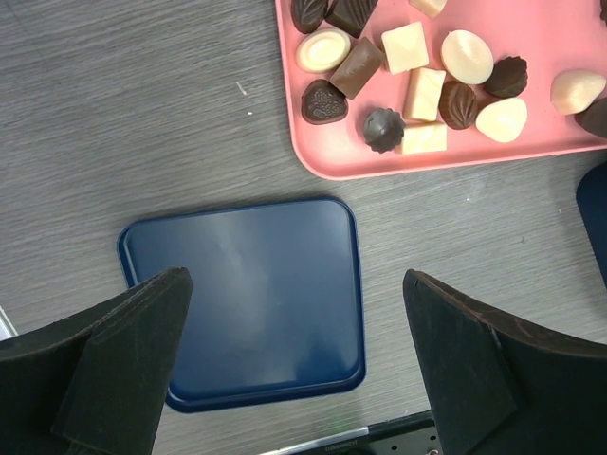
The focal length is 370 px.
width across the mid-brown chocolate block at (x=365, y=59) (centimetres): 1.9
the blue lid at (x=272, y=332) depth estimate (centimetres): 32.8
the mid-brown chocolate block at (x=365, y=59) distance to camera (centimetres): 24.2
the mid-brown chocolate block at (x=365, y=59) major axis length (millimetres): 35
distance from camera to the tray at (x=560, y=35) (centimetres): 26.2
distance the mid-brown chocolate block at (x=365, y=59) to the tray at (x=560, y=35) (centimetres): 14.5
